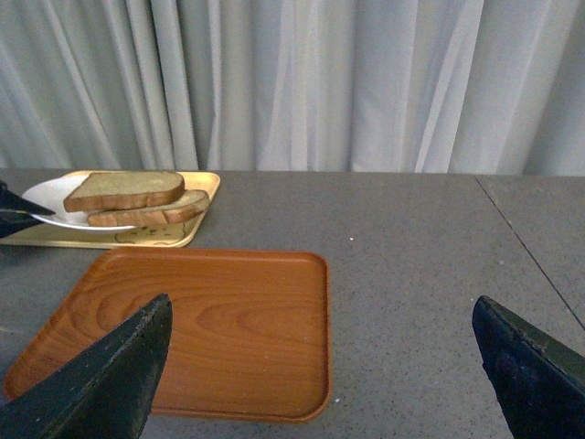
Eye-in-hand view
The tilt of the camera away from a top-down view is 57°.
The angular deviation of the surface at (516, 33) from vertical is 2°.
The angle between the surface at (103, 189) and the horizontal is 4°.
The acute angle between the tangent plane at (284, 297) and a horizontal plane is 1°.
